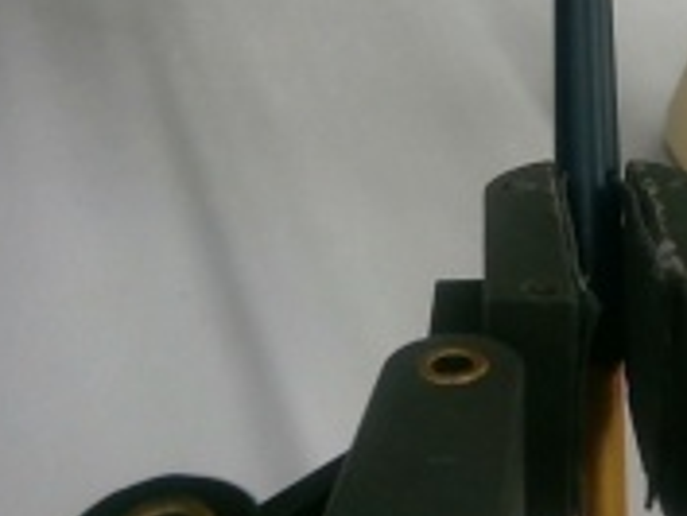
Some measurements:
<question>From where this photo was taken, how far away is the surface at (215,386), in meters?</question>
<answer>Roughly 0.190 meters from the viewpoint.</answer>
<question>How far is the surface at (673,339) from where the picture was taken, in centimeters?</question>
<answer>I'd say 7.5 centimeters.</answer>
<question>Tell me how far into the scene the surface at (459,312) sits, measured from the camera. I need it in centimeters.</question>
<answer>8.8 centimeters.</answer>
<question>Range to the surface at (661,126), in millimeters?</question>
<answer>Somewhere near 263 millimeters.</answer>
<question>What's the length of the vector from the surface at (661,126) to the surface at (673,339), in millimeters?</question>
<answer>approx 208 millimeters</answer>
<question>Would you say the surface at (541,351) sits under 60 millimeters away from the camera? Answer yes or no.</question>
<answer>No.</answer>
